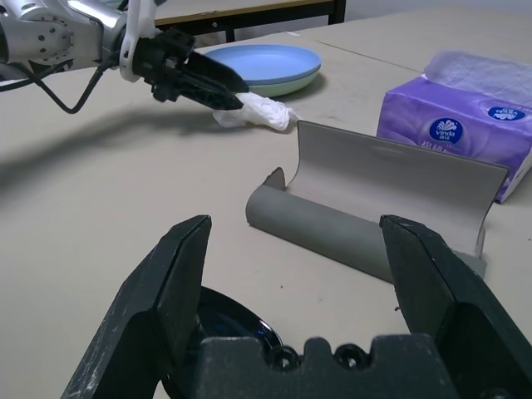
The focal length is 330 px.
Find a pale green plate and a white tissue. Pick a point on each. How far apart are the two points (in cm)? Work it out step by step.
Pale green plate: pixel (270, 91), depth ≈ 42.8 cm
White tissue: pixel (259, 110), depth ≈ 37.0 cm
Difference in the image plane ≈ 4.3 cm
Depth difference = 42.8 - 37.0 = 5.8 cm
Total distance = sqrt(difference in the image plane^2 + depth difference^2) = sqrt(4.3^2 + 5.8^2) = 7.2 cm
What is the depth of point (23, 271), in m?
0.217
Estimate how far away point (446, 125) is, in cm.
26.4
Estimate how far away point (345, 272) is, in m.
0.211
